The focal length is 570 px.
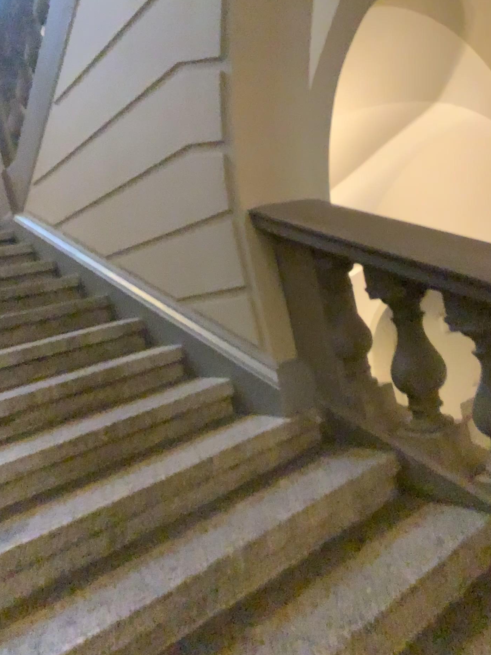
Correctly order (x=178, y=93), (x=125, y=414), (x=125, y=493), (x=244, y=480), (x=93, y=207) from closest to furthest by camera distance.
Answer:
1. (x=125, y=493)
2. (x=244, y=480)
3. (x=125, y=414)
4. (x=178, y=93)
5. (x=93, y=207)

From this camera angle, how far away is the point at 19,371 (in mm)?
2471

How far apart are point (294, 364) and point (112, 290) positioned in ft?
4.14

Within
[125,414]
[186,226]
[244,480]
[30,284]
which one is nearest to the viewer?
[244,480]

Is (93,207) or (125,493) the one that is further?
(93,207)

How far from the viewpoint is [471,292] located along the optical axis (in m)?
1.56

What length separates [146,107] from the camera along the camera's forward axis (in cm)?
249

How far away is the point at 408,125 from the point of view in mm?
4691

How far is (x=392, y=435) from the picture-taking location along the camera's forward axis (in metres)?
1.96

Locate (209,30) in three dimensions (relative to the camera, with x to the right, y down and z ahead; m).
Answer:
(-0.13, -1.08, 2.05)

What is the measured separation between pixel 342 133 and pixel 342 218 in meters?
2.82

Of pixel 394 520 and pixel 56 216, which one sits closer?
pixel 394 520

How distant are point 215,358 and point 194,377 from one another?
0.65ft

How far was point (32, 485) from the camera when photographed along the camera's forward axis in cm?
187

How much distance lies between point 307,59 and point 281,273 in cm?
85

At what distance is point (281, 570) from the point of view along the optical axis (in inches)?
64.7

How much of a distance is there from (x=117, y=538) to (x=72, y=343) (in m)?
1.20

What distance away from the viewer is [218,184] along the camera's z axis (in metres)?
2.21

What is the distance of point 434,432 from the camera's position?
1.91 meters

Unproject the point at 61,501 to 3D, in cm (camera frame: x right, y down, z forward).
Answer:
(-57, 54, 177)

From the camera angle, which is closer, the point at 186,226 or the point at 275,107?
the point at 275,107

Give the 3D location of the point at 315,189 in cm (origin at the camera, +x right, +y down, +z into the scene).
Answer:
(29, -58, 236)

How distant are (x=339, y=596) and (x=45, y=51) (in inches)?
123
